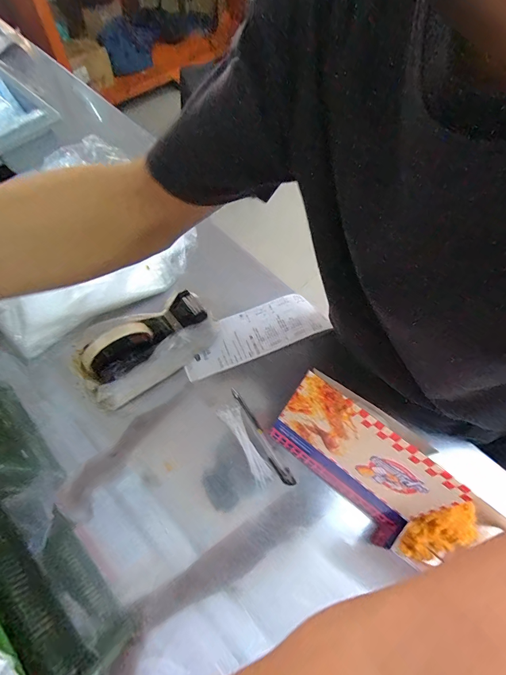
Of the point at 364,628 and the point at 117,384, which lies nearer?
the point at 364,628

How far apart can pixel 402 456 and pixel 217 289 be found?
36.0cm

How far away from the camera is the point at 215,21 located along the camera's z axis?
190.2 centimetres

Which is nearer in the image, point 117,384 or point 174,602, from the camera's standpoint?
point 117,384

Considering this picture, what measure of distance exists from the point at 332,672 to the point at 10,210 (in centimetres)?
30.0

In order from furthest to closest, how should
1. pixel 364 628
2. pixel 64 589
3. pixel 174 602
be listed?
1. pixel 174 602
2. pixel 64 589
3. pixel 364 628

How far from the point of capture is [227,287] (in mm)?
543

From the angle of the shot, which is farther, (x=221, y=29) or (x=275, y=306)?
(x=221, y=29)

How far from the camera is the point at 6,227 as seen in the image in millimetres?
223

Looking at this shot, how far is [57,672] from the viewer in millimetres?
355

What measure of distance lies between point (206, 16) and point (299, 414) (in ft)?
8.14

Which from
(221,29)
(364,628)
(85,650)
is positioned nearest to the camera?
(364,628)

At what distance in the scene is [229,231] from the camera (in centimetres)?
54.0

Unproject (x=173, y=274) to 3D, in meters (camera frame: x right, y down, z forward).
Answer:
(-0.125, -0.099, 0.522)

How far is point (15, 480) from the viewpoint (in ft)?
1.62

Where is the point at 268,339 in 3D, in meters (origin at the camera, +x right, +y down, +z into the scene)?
(0.023, 0.003, 0.497)

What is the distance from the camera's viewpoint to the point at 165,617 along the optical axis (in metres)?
0.52

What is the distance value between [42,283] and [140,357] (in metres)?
0.15

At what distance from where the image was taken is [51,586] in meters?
0.42

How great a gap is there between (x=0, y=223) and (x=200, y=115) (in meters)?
0.16

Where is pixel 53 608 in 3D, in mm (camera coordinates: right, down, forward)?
(-243, 330, 403)

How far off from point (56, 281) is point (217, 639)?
567mm

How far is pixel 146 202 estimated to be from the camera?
11.00 inches
